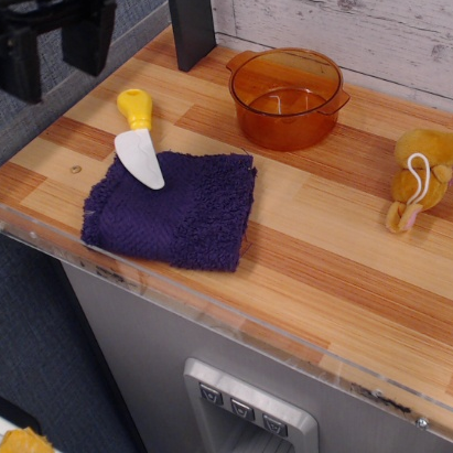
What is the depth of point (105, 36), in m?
0.41
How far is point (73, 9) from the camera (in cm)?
39.2
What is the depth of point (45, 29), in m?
0.38
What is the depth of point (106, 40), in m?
0.42
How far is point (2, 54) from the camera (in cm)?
36.2
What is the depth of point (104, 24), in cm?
40.8
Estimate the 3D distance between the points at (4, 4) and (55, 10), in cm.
4.4
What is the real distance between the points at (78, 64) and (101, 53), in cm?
2.0
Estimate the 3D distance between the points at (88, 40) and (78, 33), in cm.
0.8
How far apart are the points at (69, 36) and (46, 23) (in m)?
0.04
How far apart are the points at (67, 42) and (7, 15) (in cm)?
7.2
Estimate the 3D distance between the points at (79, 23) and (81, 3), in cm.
1.7
